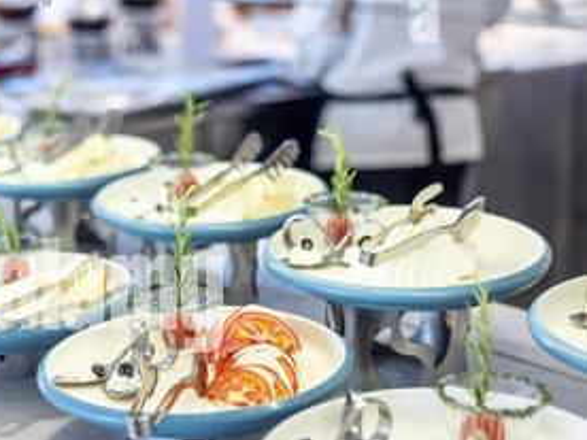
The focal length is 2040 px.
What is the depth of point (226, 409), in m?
1.74
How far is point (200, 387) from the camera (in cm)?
178.8
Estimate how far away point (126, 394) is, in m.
1.80
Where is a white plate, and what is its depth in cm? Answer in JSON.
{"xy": [426, 268], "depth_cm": 190.2}
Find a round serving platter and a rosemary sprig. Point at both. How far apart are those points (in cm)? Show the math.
Round serving platter: pixel (190, 409), depth ≈ 176.5 cm
Rosemary sprig: pixel (483, 345), depth ≈ 164.8 cm
Offset in the image plane ≈ 23.9 cm
Depth offset = 176.5 − 164.8 = 11.7 cm
Distance = √(offset in the image plane² + depth offset²) = √(23.9² + 11.7²) = 26.6 cm
